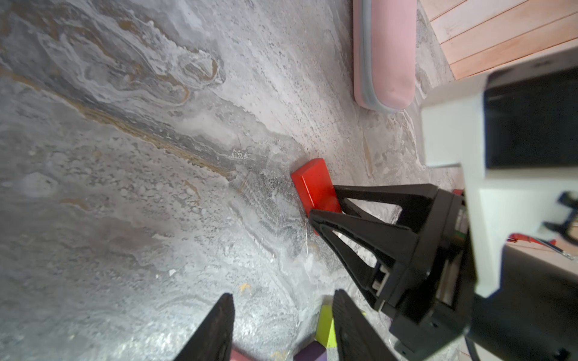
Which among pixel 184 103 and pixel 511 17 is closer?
pixel 184 103

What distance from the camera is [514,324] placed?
9.9 cm

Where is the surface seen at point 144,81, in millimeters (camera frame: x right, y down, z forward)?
(-74, -52, 109)

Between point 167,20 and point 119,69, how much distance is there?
39mm

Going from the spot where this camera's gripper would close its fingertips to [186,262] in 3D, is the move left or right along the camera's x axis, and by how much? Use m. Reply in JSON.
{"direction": "left", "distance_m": 0.059}

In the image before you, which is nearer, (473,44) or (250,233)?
(250,233)

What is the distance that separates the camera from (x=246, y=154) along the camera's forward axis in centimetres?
14.5

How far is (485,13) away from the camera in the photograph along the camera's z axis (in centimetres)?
35.0

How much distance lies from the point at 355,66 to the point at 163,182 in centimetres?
20.4

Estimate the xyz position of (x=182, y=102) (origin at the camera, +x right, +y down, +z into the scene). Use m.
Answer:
(-0.060, -0.046, 0.120)

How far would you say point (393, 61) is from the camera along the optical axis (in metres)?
0.19

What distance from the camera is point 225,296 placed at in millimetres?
89

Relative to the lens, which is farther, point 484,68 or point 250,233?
point 484,68

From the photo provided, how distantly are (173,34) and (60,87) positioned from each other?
6.0 cm

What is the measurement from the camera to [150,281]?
11.2 centimetres

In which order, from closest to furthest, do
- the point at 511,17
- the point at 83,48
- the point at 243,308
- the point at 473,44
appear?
the point at 83,48 < the point at 243,308 < the point at 511,17 < the point at 473,44

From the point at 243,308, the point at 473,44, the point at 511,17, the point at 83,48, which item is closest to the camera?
the point at 83,48

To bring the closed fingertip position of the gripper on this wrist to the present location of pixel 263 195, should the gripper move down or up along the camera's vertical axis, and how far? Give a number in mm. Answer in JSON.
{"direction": "up", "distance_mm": 42}

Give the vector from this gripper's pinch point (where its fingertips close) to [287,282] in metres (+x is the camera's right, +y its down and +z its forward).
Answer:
(0.004, 0.027, 0.076)

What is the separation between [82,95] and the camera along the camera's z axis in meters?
0.09

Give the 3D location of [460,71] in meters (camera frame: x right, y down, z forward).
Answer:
(0.413, -0.247, 0.472)

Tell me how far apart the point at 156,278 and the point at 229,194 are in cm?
6.1

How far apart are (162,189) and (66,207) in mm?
38

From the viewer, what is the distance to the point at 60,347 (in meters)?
0.09

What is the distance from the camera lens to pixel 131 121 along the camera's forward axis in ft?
0.35

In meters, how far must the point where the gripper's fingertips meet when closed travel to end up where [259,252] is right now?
0.06

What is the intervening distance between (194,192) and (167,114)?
45mm
